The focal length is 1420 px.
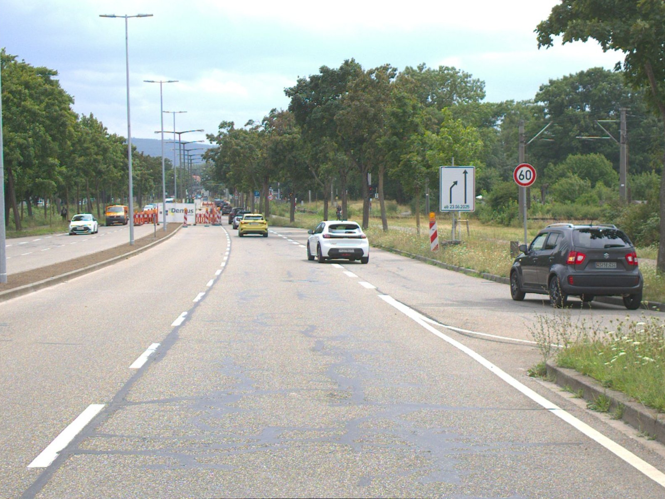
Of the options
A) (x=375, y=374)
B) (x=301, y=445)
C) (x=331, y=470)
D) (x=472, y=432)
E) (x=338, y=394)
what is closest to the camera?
(x=331, y=470)

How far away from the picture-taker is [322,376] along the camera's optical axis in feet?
45.8

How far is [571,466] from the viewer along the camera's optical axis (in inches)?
354

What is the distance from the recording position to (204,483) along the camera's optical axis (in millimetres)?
8233

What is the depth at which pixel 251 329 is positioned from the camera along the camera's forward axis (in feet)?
64.3

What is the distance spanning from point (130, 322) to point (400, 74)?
56.4 m

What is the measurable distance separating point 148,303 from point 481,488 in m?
17.5

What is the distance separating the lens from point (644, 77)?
31211 millimetres

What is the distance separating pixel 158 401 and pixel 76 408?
0.79m

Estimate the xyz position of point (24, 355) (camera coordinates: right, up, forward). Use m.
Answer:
(-3.42, -1.17, 15.75)

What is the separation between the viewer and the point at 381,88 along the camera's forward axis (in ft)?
250

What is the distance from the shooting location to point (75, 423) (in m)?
10.6

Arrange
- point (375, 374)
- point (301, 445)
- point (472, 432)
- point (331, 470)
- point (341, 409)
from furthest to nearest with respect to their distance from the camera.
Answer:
point (375, 374) → point (341, 409) → point (472, 432) → point (301, 445) → point (331, 470)

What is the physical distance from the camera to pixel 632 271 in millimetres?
25947

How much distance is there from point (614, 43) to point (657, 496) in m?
20.9

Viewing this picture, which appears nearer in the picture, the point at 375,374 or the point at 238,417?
the point at 238,417

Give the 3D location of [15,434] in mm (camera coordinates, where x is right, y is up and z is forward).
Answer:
(-2241, -1297, 10026)

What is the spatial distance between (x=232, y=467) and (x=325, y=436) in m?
1.36

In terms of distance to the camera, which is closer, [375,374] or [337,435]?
[337,435]

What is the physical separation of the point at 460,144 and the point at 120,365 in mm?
39747

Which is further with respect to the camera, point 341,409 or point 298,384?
point 298,384

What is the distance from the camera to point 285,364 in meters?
15.1

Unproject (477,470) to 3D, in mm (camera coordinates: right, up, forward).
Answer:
(898, -1358, 8836)
